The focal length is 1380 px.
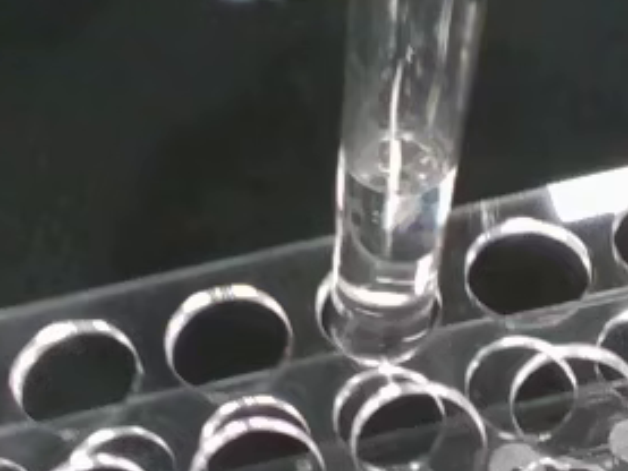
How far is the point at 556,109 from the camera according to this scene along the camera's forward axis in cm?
33.0

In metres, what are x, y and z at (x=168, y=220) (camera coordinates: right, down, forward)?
(-0.034, -0.003, 0.320)

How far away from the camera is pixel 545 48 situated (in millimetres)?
342

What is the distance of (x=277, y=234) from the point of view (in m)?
0.31

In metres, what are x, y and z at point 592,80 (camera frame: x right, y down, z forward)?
(0.067, -0.038, 0.335)

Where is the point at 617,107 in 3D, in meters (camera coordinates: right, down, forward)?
(0.072, -0.030, 0.328)

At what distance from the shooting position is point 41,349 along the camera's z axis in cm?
27.2

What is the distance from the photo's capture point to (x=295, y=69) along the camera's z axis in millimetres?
345

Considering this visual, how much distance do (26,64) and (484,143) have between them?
0.12 meters

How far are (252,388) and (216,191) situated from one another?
74mm

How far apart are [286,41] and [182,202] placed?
0.182 feet

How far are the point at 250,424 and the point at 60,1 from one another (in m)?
0.16

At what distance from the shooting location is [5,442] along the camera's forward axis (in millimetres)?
260

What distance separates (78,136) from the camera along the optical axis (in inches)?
13.31

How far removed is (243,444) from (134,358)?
2.9 cm

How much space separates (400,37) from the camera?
6.89 inches

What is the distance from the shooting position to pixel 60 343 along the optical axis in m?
0.27
